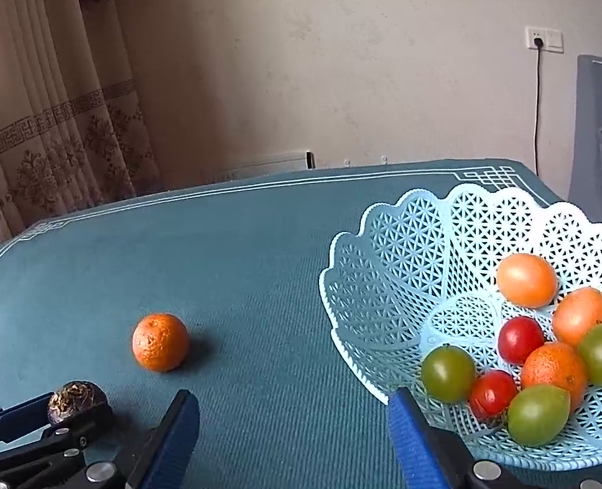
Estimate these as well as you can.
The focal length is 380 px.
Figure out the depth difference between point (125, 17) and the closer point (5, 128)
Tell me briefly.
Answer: Something like 53.2 centimetres.
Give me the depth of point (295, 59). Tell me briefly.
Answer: 124.8 centimetres or so.
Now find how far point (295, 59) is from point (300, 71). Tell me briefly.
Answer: Around 5.1 centimetres.
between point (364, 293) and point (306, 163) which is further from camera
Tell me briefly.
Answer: Point (306, 163), it's more distant.
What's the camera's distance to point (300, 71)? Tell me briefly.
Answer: Approximately 126.9 centimetres.
